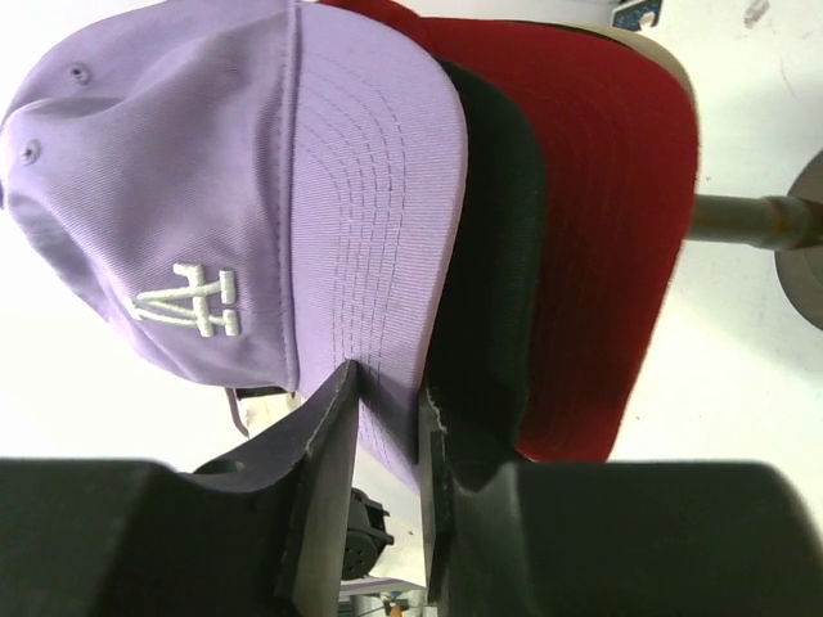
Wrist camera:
Say whether the arm needs to shift left or right to align with the black cap seen at (495, 257). Answer: Right
what sideways move puts the gripper in line with the red cap seen at (605, 219)? Answer: Right by 5.8 cm
Along the gripper's pointing direction, how far is the fingertip plane from the red cap seen at (605, 219)? Answer: 2.4 cm
If we only count the gripper's forward direction, how far is the black cap seen at (495, 257) from the fingertips? Answer: 0.7 cm
